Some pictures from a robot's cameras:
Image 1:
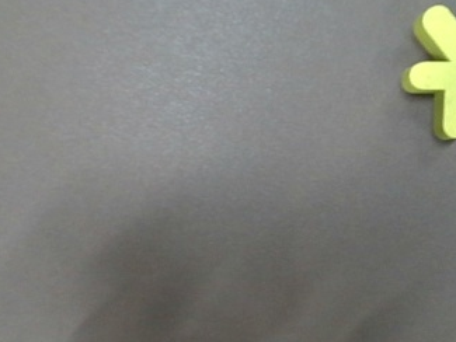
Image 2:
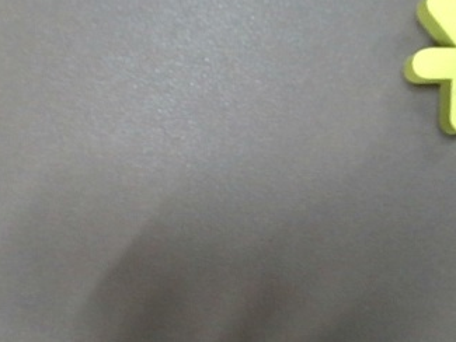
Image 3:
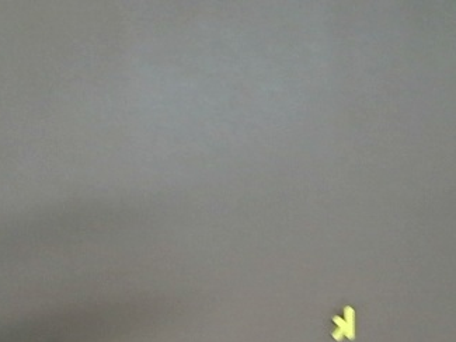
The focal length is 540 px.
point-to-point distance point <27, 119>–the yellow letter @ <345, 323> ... 37.5 centimetres
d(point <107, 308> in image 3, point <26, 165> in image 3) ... 16.1 centimetres
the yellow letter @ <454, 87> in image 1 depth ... 15.8 centimetres
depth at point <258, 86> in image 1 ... 16.2 centimetres
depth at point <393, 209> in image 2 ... 14.8 centimetres
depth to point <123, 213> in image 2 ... 14.5 centimetres
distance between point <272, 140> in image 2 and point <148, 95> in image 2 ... 3.5 centimetres
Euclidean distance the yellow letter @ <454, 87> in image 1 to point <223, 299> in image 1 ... 9.0 centimetres
